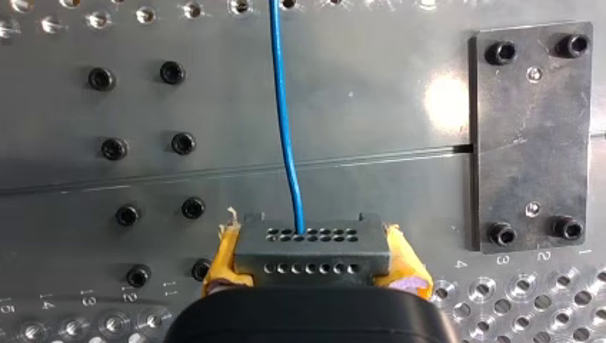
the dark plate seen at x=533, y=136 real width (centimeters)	5.1
